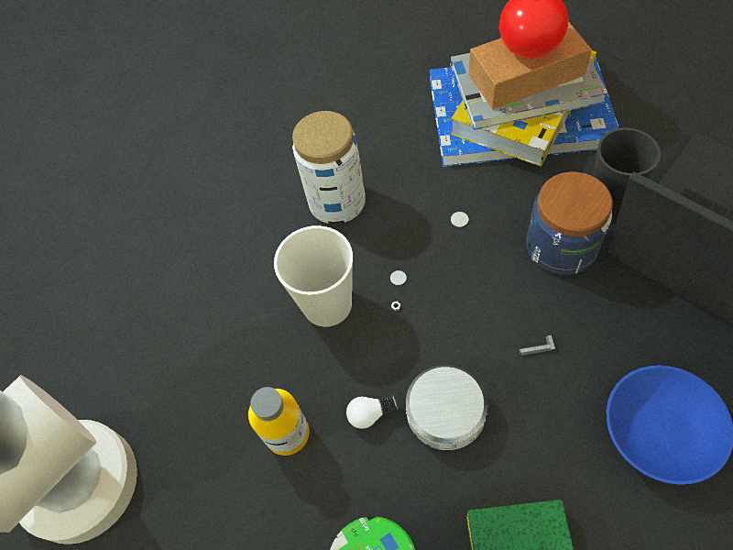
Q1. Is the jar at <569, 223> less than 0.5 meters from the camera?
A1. no

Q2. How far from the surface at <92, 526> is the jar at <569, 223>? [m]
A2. 0.580 meters

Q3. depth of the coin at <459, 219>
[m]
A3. 0.851 meters

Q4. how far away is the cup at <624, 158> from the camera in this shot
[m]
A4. 0.802 meters

